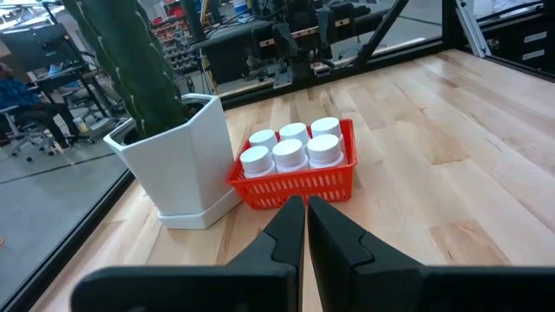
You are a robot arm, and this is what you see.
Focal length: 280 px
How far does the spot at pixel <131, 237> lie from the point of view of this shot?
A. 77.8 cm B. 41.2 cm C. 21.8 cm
B
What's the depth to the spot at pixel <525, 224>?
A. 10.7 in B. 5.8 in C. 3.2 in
A
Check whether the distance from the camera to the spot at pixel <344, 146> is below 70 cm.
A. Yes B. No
A
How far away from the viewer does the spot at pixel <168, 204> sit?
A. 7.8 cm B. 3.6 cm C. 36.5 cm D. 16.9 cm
C
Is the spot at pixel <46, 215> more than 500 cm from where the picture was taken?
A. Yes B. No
B
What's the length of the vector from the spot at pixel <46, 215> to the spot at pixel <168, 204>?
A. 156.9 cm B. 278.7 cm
B
